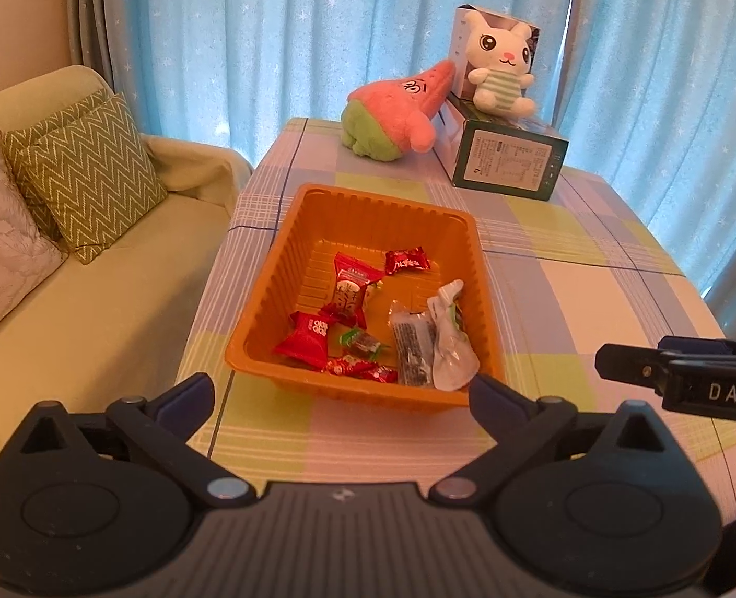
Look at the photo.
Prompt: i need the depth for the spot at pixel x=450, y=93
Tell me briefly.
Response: The spot at pixel x=450, y=93 sits about 66.0 cm away.

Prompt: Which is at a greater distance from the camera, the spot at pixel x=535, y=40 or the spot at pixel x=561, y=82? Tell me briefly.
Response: The spot at pixel x=561, y=82 sits farther back.

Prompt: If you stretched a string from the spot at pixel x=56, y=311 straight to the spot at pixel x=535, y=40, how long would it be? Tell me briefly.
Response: It's about 118.8 cm.

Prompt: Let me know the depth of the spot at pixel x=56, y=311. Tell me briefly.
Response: About 70.9 cm from the camera.

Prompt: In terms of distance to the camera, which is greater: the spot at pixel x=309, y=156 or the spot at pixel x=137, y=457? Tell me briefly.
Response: The farther one is the spot at pixel x=309, y=156.

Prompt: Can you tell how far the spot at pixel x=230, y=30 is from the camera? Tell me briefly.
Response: The depth is 87.9 cm.

